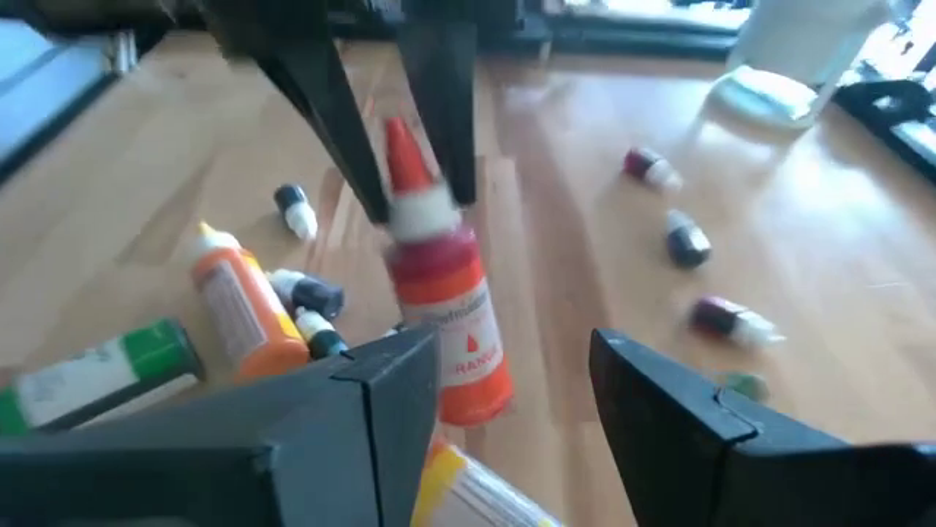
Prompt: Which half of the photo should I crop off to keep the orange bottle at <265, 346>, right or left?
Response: right

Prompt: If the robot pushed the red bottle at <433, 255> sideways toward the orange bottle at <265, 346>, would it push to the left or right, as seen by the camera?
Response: left

